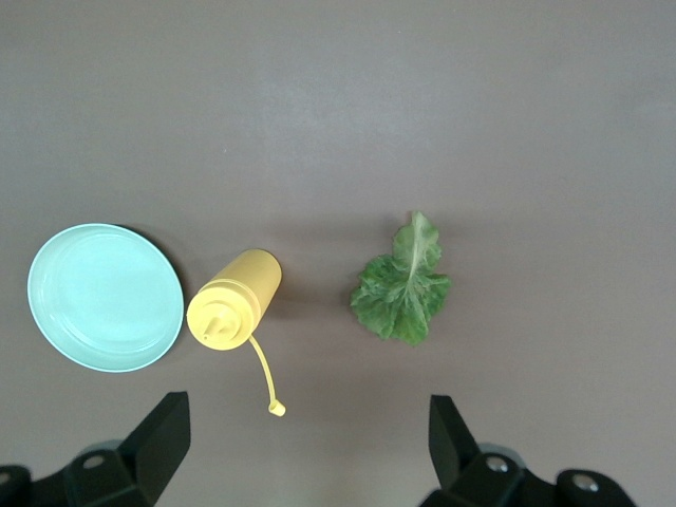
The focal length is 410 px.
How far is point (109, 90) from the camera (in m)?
0.486
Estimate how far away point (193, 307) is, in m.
0.367
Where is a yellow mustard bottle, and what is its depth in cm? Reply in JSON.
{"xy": [226, 311], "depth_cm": 36.0}
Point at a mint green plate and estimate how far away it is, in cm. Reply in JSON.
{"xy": [104, 290], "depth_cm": 53.5}
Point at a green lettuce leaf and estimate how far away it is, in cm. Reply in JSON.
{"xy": [399, 293], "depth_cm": 51.5}
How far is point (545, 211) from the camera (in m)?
0.508
